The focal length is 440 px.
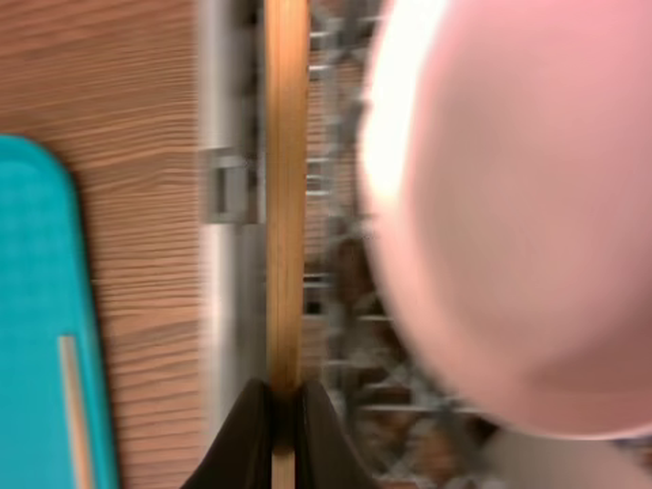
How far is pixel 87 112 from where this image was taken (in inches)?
10.56

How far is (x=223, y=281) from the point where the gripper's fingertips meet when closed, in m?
0.085

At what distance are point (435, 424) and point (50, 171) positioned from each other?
27.8cm

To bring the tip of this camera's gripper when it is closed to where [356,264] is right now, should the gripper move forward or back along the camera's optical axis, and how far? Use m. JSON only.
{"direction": "forward", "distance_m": 0.167}

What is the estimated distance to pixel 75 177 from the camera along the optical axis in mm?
270

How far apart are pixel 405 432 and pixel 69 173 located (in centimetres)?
26.4

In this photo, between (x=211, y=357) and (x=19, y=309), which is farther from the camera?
(x=19, y=309)

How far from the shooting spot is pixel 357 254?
0.857ft

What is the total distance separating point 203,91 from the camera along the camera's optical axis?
0.168 meters

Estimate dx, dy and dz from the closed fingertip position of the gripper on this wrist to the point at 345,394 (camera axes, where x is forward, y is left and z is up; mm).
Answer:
(165, -21, -53)

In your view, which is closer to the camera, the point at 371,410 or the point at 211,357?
the point at 211,357

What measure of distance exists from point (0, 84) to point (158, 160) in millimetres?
120

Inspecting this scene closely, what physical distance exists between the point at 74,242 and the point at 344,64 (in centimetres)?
19.8

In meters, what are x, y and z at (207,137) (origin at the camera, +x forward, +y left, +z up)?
(0.168, 0.047, 0.042)

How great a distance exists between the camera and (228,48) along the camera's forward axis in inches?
7.07

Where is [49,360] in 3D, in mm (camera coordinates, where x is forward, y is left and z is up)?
(274, 183, -77)

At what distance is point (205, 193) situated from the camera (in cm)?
17.0

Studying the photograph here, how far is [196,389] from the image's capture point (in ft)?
0.905

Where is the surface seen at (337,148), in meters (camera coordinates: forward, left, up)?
(0.254, -0.006, 0.055)

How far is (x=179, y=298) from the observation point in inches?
10.77

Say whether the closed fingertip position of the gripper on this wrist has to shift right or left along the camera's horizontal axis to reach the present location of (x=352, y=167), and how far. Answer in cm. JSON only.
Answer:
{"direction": "right", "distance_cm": 2.5}

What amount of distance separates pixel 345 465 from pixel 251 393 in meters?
0.029

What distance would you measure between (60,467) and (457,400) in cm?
26.0

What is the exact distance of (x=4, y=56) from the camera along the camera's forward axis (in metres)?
0.267
